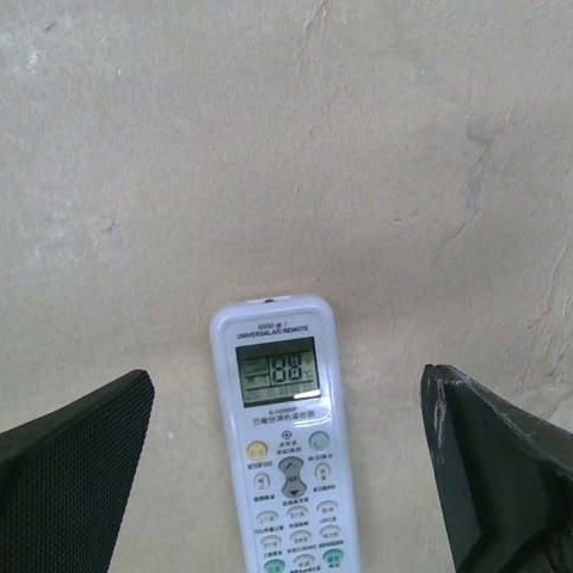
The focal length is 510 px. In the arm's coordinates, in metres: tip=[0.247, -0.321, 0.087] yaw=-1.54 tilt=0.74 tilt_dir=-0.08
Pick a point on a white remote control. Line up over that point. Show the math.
White remote control: at (272, 333)
Going straight down, the gripper lands at: (285, 339)
Offset right in the picture ~ -0.005 m
Offset up in the picture ~ 0.002 m
Picture right, in the arm's axes = (cos(yaw), sin(yaw)) = (cos(-1.54), sin(-1.54)) = (0.031, -1.000)
Picture up, in the arm's axes = (-sin(yaw), cos(yaw)) = (1.000, 0.031)
Move = offset right * picture right + offset up * picture up = -0.005 * (0.031, -1.000) + 0.002 * (1.000, 0.031) = (0.002, 0.005) m
Target = tip + move = (0.247, -0.321) + (0.002, 0.005) = (0.249, -0.316) m
Distance to move = sqrt(0.002**2 + 0.005**2) = 0.005 m
Lined up before moving (within 0.02 m)? 0.005 < 0.02, so yes
